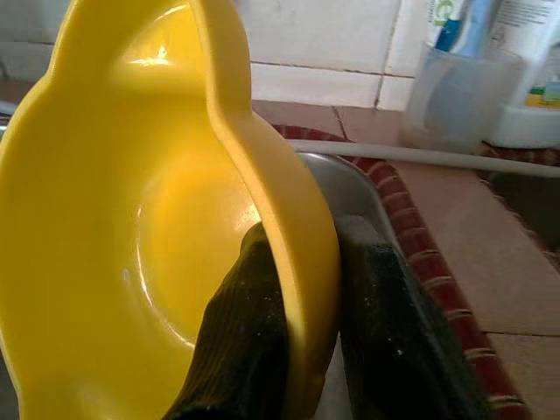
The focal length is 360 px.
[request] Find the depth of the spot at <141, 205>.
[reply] 0.141 m, roughly.
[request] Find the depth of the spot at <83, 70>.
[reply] 0.101 m, roughly.
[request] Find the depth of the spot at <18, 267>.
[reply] 0.117 m, roughly.
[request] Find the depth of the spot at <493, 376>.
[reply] 0.142 m, roughly.
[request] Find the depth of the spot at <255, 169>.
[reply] 0.057 m, roughly.
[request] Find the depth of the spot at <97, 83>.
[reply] 0.107 m, roughly.
